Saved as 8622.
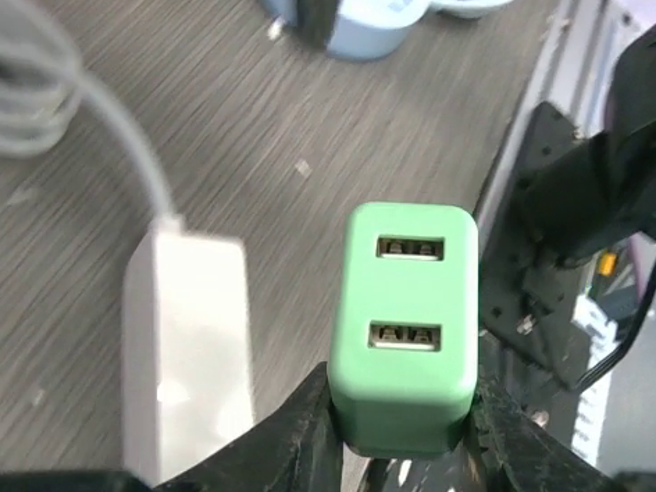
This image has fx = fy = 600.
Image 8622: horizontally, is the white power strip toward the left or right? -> left
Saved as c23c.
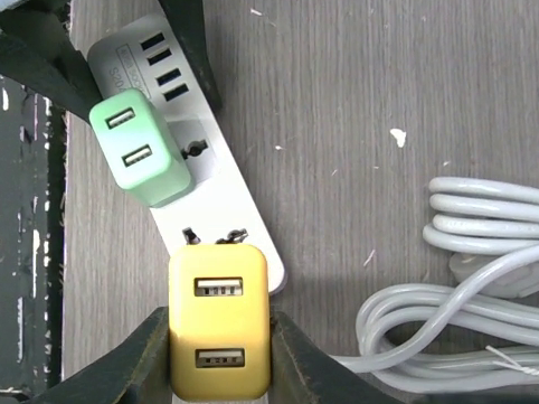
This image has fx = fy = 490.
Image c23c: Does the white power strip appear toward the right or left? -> left
